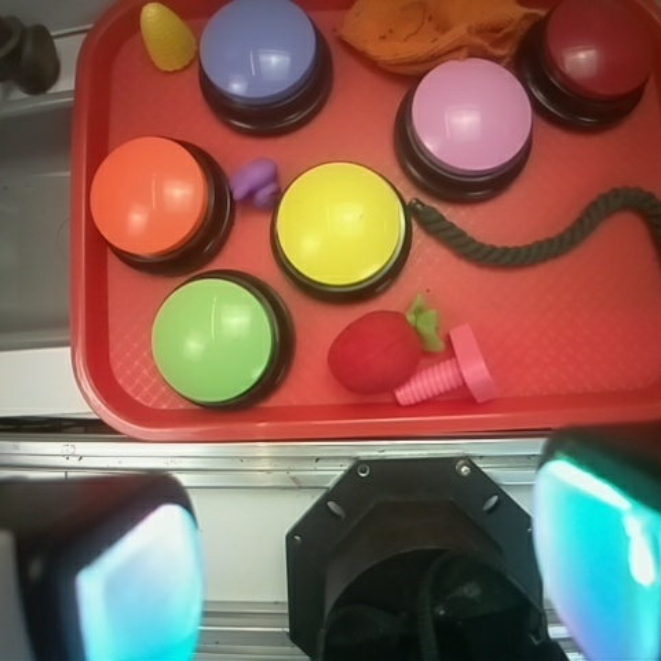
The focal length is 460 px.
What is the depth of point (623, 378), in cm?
29.2
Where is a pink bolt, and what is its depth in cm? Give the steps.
Pixel: (467, 371)
Endpoints: (395, 396), (483, 359)
Span in the image = √((483 - 395)² + (396 - 359)²) = 95 px
True span ≈ 5.6 cm
Distance = focal length · true span / span in the image = 460 · 5.6 / 95 = 27.1 cm
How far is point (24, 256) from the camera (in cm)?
29.8
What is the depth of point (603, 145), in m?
0.300
